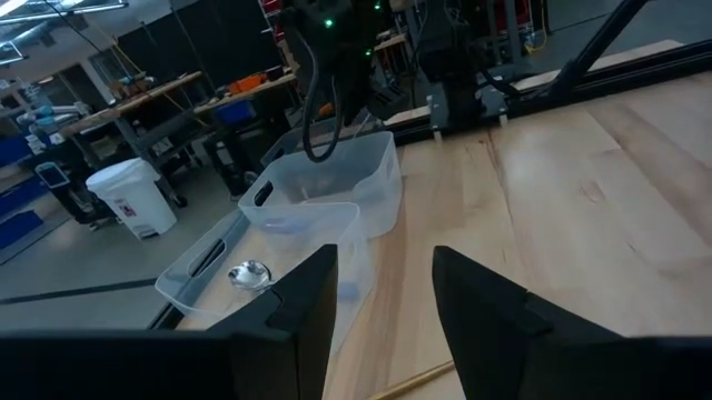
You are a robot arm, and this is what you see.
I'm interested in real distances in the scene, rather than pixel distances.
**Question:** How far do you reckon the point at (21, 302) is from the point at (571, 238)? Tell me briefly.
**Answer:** About 3.74 metres apart.

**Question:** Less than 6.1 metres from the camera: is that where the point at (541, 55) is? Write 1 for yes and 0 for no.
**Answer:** 1

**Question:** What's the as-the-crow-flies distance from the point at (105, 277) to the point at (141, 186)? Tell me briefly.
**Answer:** I get 0.72 metres.

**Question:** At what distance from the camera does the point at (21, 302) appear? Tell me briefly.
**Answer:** Depth: 2.73 metres.

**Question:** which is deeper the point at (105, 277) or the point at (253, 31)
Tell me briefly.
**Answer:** The point at (253, 31) is more distant.

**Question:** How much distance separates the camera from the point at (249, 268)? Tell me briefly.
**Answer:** I'd estimate 0.43 metres.

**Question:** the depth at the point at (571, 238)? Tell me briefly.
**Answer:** Its depth is about 0.33 metres.

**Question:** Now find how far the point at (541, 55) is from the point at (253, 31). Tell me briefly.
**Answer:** 3.09 metres

